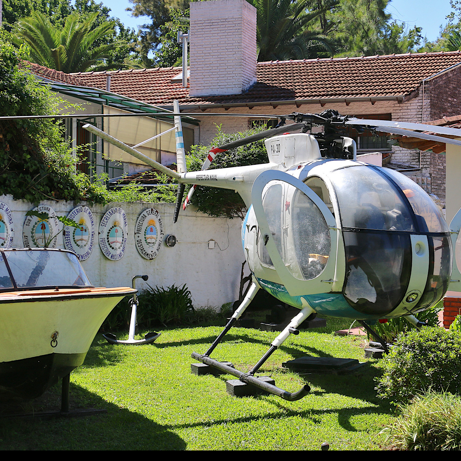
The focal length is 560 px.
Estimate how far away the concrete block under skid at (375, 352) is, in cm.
791.0
